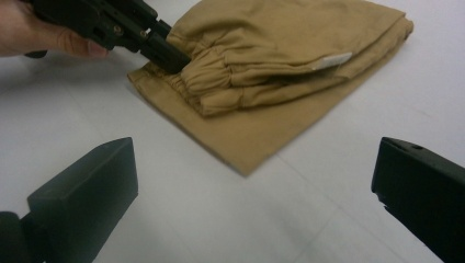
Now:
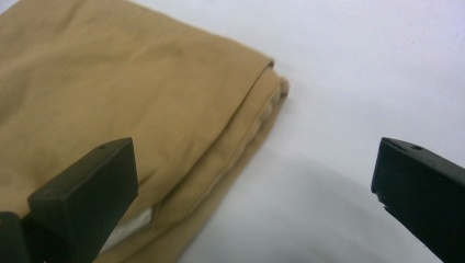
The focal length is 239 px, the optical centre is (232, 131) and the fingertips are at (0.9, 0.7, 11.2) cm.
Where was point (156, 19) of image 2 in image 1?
out of view
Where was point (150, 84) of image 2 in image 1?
[326, 18]
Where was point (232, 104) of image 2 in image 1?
[383, 28]
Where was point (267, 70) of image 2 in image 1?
[401, 18]
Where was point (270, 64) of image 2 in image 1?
[403, 15]
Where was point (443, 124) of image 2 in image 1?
out of view
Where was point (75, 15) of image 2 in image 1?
out of view
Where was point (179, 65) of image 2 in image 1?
[342, 12]
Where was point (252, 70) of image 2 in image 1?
[393, 16]
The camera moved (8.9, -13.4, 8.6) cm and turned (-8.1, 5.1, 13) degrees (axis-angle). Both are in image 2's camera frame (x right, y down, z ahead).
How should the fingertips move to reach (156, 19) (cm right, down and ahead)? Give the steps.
Same point in image 1: out of view, so can't triangulate
Depth ≈ 15.5 cm
Right of the camera = (x − centre x) × depth / focal length = (156 − 232) × 15.5 / 239 = -4.9 cm
Down from the camera = (y − centre y) × depth / focal length = (19 − 131) × 15.5 / 239 = -7.3 cm
From the fingertips = (right, down, depth) − fingertips = (-4.9, -7.3, 15.5) − (0.9, 0.7, 11.2) = (-5.8, -8.0, 4.3) cm
Would the fingertips close on that exact spot? no
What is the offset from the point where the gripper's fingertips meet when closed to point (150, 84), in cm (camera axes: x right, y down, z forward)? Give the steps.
Same point in image 1: (326, 18)
Lens distortion: small
Without the rotation = (326, 18) rotated by (8.1, -5.1, -13) degrees = (276, -40)
Shift in x = 276 − 150 = 126 px
Pixels from centre = 276 − 232 = 44 px
Depth = (focal length × move right − pixels from centre × move ahead) / shift = (239 × 8.9 − 44 × 8.6) / 126 = (2127.1 − 378.4) / 126 = 1748.7 / 126 = 13.9 cm
Right of the camera = (x − centre x) × depth / focal length = (150 − 232) × 13.9 / 239 = -4.8 cm
Down from the camera = (y − centre y) × depth / focal length = (84 − 131) × 13.9 / 239 = -2.7 cm
From the fingertips = (right, down, depth) − fingertips = (-4.8, -2.7, 13.9) − (0.9, 0.7, 11.2) = (-5.7, -3.4, 2.7) cm
Would the fingertips close on that exact spot? no
